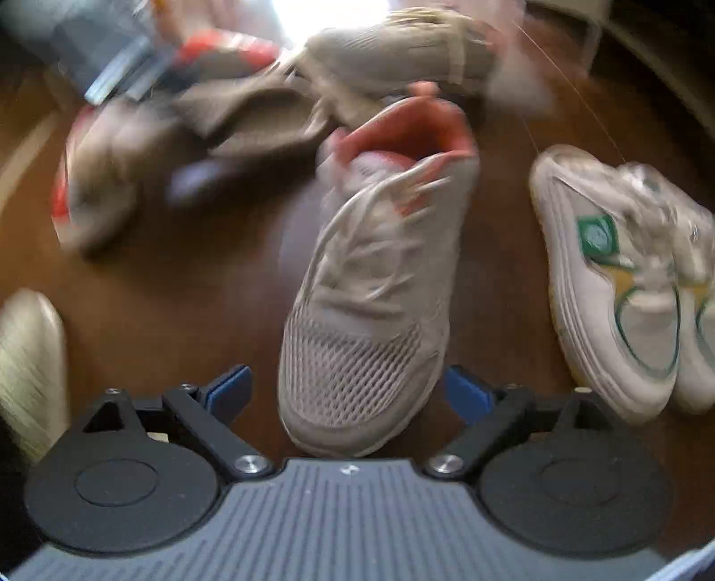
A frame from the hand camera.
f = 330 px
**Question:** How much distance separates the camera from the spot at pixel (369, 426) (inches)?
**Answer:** 6.3 in

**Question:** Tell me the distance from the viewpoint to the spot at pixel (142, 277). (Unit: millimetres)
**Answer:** 267 mm

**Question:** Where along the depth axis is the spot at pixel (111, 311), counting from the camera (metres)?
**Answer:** 0.251 m

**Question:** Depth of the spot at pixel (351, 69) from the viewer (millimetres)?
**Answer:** 273 mm

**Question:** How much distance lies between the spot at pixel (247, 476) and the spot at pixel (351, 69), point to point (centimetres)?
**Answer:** 33.5 cm

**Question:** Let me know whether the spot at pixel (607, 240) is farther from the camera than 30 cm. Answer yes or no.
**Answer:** No

